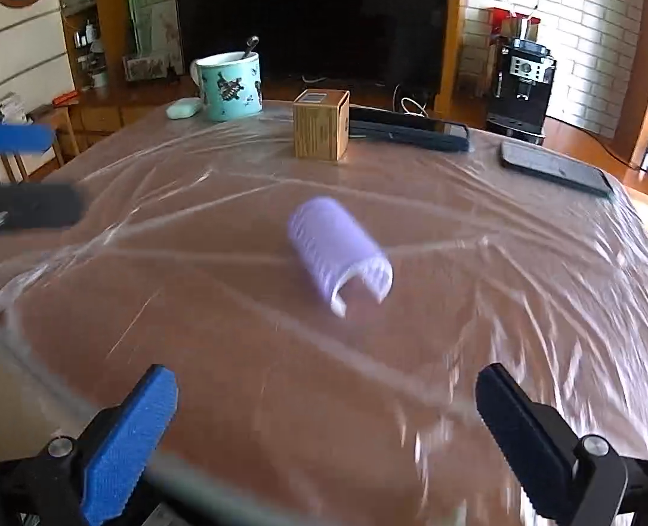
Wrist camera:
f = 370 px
Say the depth of pixel (x=549, y=131). Use mm. Reply in plain English.
Pixel (x=549, y=131) sits about 1227mm away.

Along the viewing direction, how far away is pixel (x=332, y=408) (mm)? Reply in plain English.
Somewhere near 165mm.

depth from camera for pixel (x=497, y=467)
Use mm. Reply in plain English.
The camera is 136mm from pixel (x=497, y=467).

Quick one: pixel (x=574, y=3) or pixel (x=177, y=350), which is farther out from the camera? Reply in plain English.
Pixel (x=574, y=3), it's more distant.

Figure out whether pixel (x=456, y=86) or pixel (x=486, y=251) is nearer the camera. Reply in plain English.
I'd say pixel (x=486, y=251).

